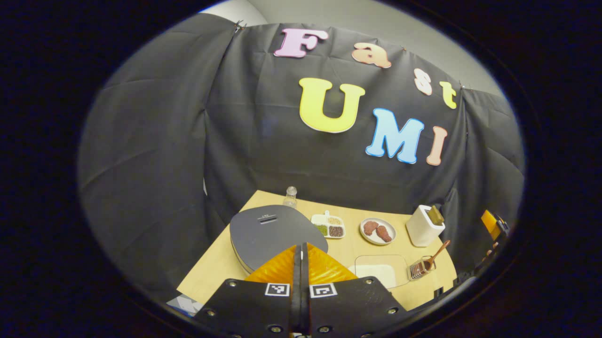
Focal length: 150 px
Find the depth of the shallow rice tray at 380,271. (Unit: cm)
Approx. 40.1 cm.
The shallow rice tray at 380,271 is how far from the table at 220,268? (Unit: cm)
Approx. 58.9 cm.
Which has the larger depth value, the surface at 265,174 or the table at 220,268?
The surface at 265,174.
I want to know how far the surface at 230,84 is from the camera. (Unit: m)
Approx. 0.680 m.
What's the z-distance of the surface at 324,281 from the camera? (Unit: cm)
Approx. 7.7 cm.
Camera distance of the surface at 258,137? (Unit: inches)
Approx. 32.0 in.
